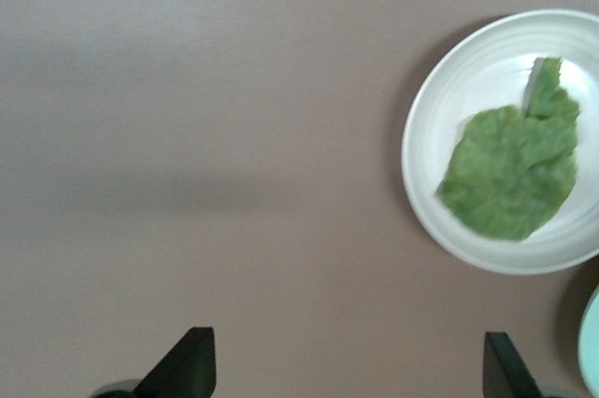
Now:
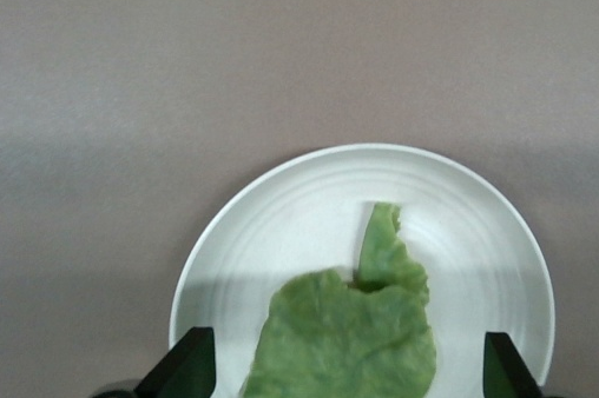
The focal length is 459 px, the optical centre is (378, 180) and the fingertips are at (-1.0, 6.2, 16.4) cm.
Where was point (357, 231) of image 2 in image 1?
[529, 78]
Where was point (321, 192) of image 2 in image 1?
[504, 49]
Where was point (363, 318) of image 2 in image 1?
[533, 139]
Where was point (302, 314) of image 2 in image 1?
[486, 137]
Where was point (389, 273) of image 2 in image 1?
[552, 109]
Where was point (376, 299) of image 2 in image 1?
[545, 125]
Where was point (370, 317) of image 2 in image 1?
[539, 138]
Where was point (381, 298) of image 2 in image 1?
[548, 124]
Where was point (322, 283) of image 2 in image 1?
[501, 116]
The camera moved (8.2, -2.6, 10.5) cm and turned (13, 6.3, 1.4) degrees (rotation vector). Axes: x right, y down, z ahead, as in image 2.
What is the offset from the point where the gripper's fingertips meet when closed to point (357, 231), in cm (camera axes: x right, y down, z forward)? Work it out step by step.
Same point in image 1: (529, 78)
Lens distortion: small
With the camera's turn undone = (529, 78) rotated by (-13, -6.3, -1.4) degrees = (471, 182)
Parallax in x = 471 - 357 = 114 px
Pixels from centre = 471 - 378 = 93 px
Depth = (focal length * move right - pixels from centre * move ahead) / parallax = (459 * 8.2 - 93 * 10.5) / 114 = (3763.8 - 976.5) / 114 = 2787.3 / 114 = 24.5 cm
Right of the camera = (x - centre x) * depth / focal length = (357 - 378) * 24.5 / 459 = -1.1 cm
Down from the camera = (y - centre y) * depth / focal length = (231 - 180) * 24.5 / 459 = 2.7 cm
Offset = (right, down, depth) - fingertips = (-1.1, 2.7, 24.5) - (-1.0, 6.2, 16.4) = (-0.1, -3.5, 8.1) cm
Would closing now pinch that exact spot? no
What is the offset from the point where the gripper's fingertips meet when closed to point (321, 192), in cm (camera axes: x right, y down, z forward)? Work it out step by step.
Same point in image 1: (504, 49)
Lens distortion: small
With the camera's turn undone = (504, 49) rotated by (-13, -6.3, -1.4) degrees = (446, 156)
Parallax in x = 446 - 321 = 125 px
Pixels from centre = 446 - 378 = 68 px
Depth = (focal length * move right - pixels from centre * move ahead) / parallax = (459 * 8.2 - 68 * 10.5) / 125 = (3763.8 - 714) / 125 = 3049.8 / 125 = 24.4 cm
Right of the camera = (x - centre x) * depth / focal length = (321 - 378) * 24.4 / 459 = -3.0 cm
Down from the camera = (y - centre y) * depth / focal length = (192 - 180) * 24.4 / 459 = 0.6 cm
Offset = (right, down, depth) - fingertips = (-3.0, 0.6, 24.4) - (-1.0, 6.2, 16.4) = (-2.0, -5.6, 8.0) cm
Would closing now pinch that exact spot? no
